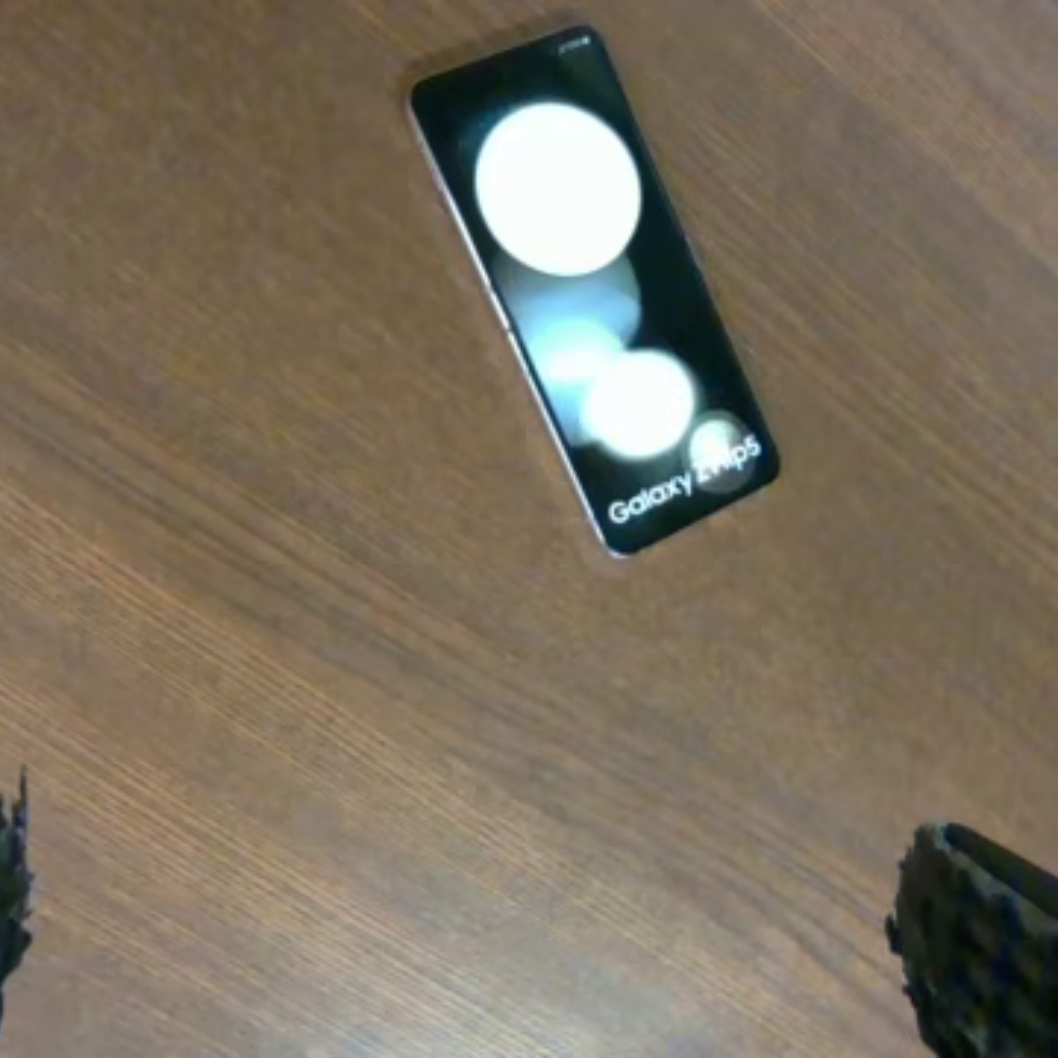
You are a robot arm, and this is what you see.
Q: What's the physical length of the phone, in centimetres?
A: Roughly 16.5 cm at its longest.
